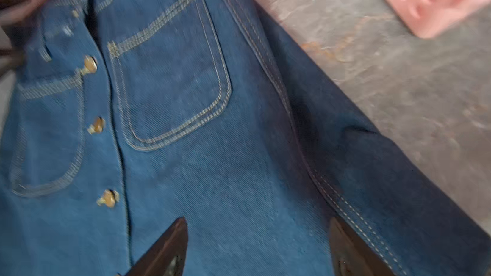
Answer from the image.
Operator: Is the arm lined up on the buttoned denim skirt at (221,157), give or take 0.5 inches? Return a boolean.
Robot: False
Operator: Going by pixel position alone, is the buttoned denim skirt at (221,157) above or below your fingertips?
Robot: Above
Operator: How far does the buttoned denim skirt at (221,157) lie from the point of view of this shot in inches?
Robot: 6.0 inches
